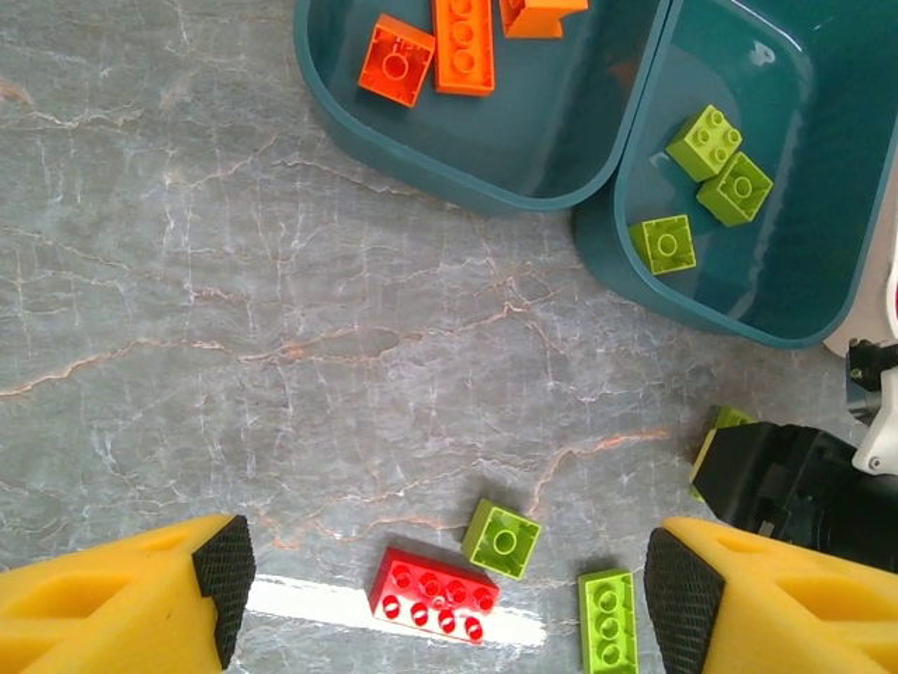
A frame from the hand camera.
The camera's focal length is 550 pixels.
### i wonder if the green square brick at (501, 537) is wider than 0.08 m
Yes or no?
No.

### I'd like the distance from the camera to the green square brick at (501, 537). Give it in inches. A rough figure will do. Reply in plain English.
In this image, the depth of the green square brick at (501, 537) is roughly 12 in.

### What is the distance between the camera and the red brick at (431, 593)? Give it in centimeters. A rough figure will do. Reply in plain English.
The camera is separated from the red brick at (431, 593) by 29 cm.

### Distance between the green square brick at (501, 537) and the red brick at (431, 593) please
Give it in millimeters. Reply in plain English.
From the green square brick at (501, 537) to the red brick at (431, 593) it is 48 mm.

